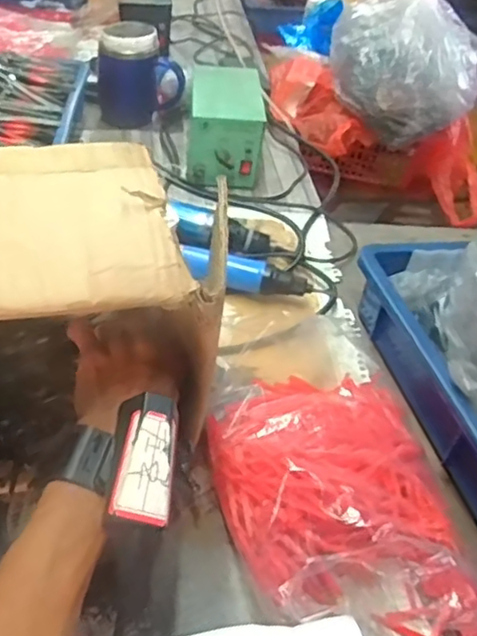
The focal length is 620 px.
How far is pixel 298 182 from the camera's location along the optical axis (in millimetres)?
845

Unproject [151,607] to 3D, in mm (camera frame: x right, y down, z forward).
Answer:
(-61, 197, 421)

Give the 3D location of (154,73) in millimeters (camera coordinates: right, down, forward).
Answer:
(-124, -356, 889)

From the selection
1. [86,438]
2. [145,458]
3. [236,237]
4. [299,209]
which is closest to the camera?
[145,458]

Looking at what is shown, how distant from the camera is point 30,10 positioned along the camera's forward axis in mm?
1205

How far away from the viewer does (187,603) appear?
1.418ft

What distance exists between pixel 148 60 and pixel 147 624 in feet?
2.435

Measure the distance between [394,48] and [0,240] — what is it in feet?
2.454

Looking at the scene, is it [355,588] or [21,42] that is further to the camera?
[21,42]

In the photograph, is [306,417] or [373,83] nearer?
[306,417]

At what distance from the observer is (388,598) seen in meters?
0.457

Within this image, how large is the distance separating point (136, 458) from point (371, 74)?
774 mm

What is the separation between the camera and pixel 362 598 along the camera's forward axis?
1.485ft

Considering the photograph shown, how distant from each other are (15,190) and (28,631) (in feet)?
0.778

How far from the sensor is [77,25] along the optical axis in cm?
115.7

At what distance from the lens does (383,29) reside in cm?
91.4

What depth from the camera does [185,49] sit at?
1140 mm

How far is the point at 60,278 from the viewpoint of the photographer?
1.077 feet

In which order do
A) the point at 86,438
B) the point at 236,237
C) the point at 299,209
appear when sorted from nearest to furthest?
the point at 86,438 < the point at 236,237 < the point at 299,209

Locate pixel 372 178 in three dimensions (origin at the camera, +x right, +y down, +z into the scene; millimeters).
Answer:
(217, -233, 1064)

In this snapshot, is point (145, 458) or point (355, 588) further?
point (355, 588)

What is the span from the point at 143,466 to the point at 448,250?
44.9cm

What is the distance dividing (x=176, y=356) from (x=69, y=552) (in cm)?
16.8
